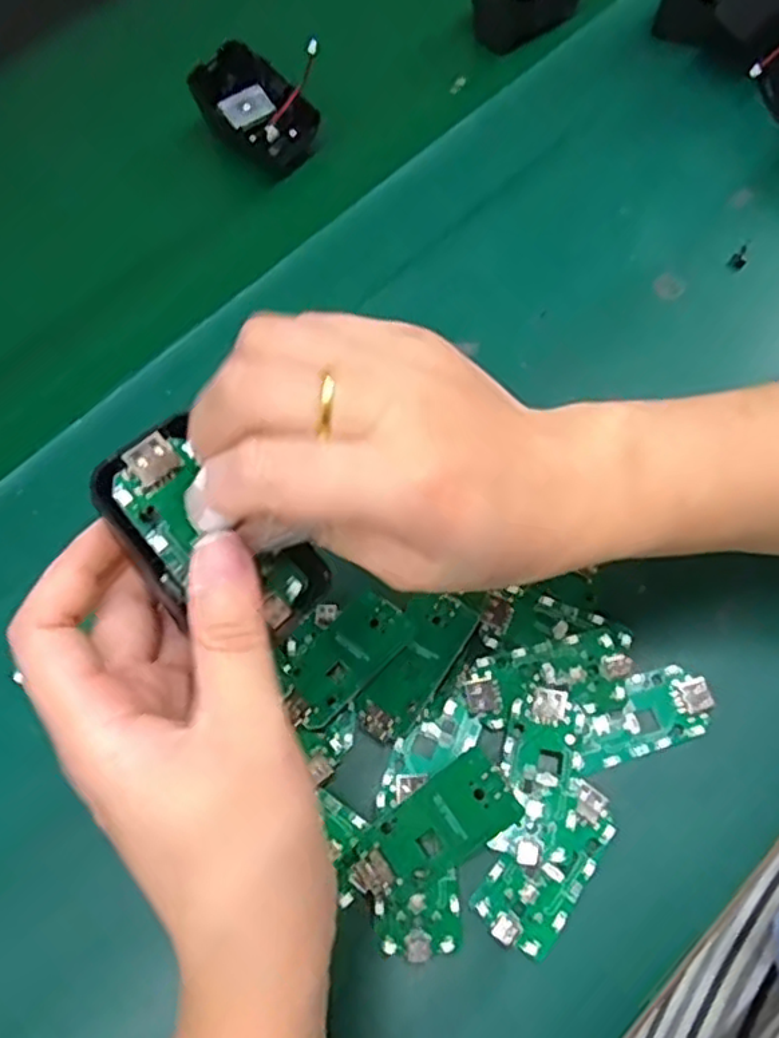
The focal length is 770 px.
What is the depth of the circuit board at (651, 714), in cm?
31.0
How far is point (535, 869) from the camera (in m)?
0.287
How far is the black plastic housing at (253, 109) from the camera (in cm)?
43.3
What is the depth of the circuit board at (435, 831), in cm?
29.2
